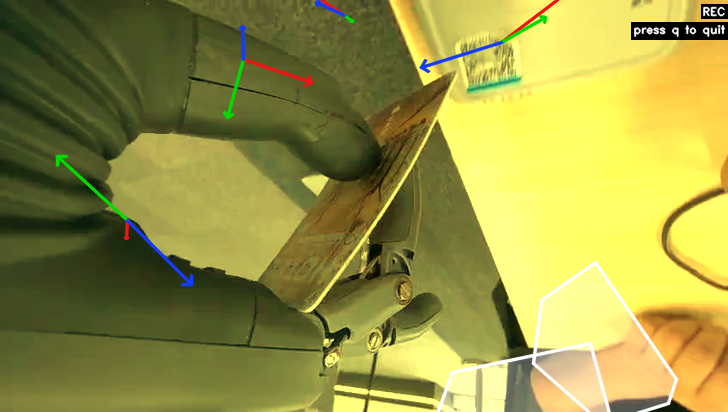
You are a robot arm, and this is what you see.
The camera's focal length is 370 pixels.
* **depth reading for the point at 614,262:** 300 millimeters.
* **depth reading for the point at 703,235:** 251 millimeters.
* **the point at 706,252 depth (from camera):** 266 millimeters.
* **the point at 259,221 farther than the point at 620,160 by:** 1898 millimeters.
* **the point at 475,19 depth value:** 131 millimeters.
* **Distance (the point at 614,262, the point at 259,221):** 1979 millimeters.
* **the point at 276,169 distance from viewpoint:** 1667 millimeters.
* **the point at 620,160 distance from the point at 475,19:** 141 millimeters.
